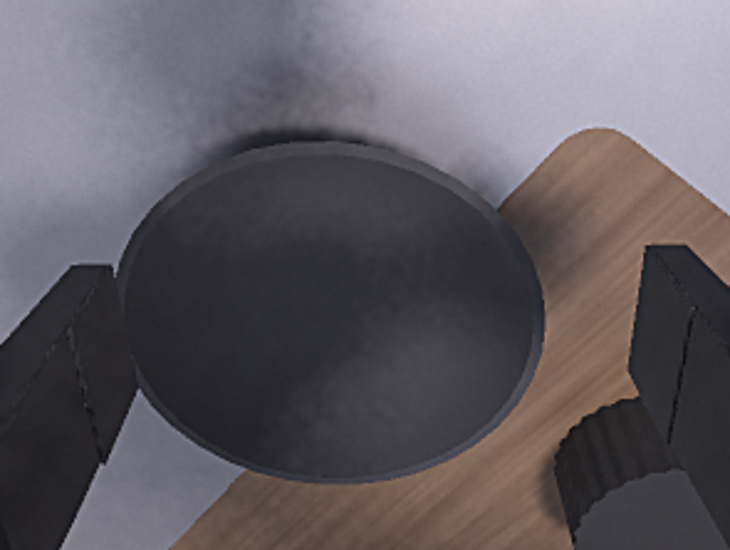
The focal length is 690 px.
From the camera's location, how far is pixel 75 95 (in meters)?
0.17

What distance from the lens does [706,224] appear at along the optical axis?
0.598 feet

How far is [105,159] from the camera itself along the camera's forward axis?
0.580ft

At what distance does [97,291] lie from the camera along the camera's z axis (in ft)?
0.32

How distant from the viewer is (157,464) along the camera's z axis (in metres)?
0.24

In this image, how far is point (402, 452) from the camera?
0.679 ft

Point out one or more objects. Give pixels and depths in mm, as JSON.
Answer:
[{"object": "bowl", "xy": [330, 313], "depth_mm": 199}, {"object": "cap", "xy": [637, 509], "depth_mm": 207}]
